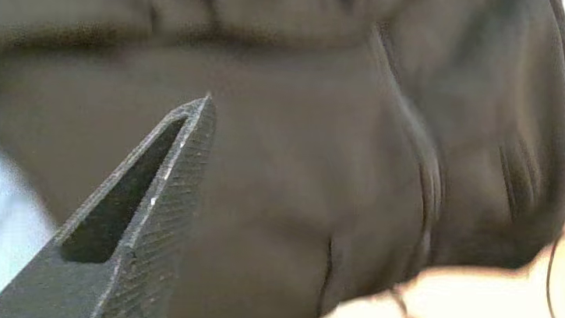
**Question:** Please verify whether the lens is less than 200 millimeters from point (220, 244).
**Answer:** Nope.

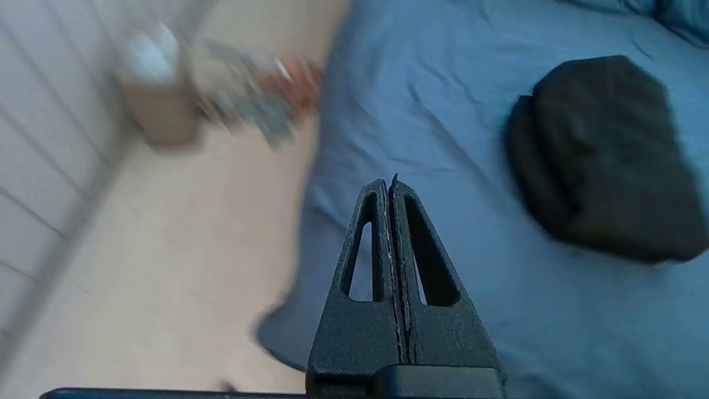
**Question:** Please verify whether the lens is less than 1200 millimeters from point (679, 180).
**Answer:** Yep.

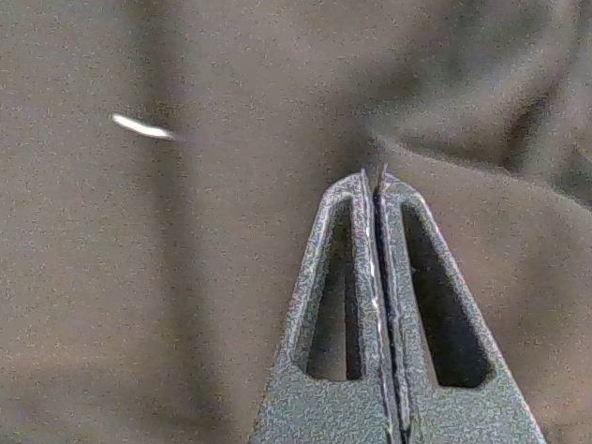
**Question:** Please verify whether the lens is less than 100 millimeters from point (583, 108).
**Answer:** Nope.

